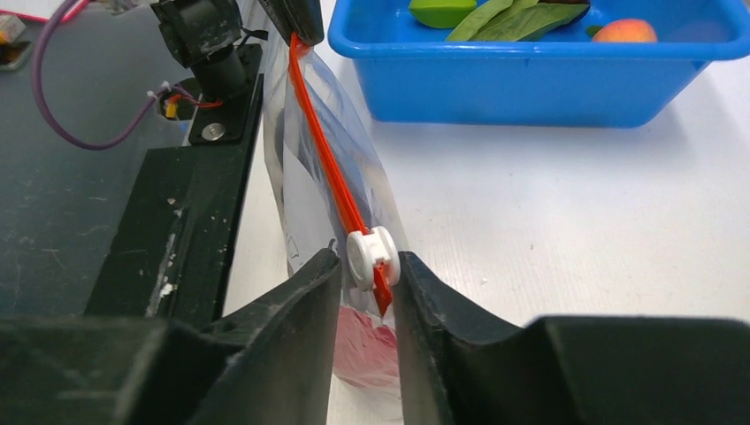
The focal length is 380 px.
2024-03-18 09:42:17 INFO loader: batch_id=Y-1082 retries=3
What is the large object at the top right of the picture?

It is a blue plastic bin.

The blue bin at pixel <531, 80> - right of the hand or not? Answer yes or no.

Yes.

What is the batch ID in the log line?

Y-1082

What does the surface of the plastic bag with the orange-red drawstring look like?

It is see-through and wrinkled.

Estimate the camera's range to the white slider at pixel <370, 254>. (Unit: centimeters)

12.5 cm.

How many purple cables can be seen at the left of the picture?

There is one purple cable.

